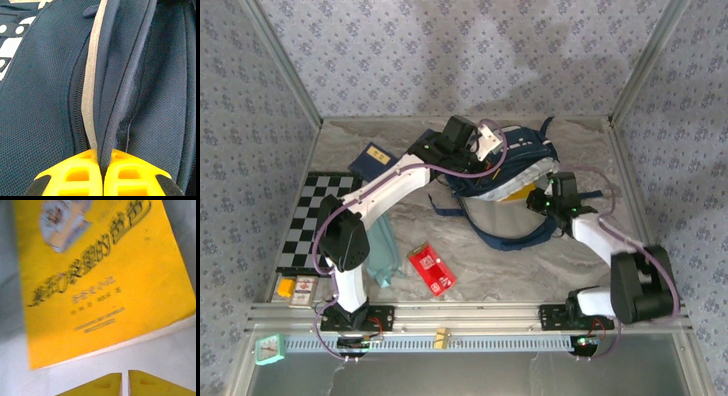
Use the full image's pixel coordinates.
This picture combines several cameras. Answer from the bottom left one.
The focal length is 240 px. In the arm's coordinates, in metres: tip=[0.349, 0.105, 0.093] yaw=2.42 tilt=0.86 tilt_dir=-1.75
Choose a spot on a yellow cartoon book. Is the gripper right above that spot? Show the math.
Yellow cartoon book: pixel (104, 265)
Going straight down, the gripper lands at: (170, 374)
Offset right in the picture ≈ -0.035 m
Offset up in the picture ≈ 0.068 m
Picture right, in the arm's axes = (cos(yaw), sin(yaw)) = (cos(2.42), sin(2.42)) = (-0.751, 0.661)
Picture up, in the arm's axes = (-sin(yaw), cos(yaw)) = (-0.661, -0.751)
Move = offset right × picture right + offset up × picture up = -0.035 × (-0.751, 0.661) + 0.068 × (-0.661, -0.751) = (-0.019, -0.074) m
Goal = tip + move = (0.349, 0.105) + (-0.019, -0.074) = (0.330, 0.031) m
Length of the move = √((-0.019)² + (-0.074)²) = 0.076 m
Lined up (within 0.02 m)? 0.076 ≥ 0.02, so no
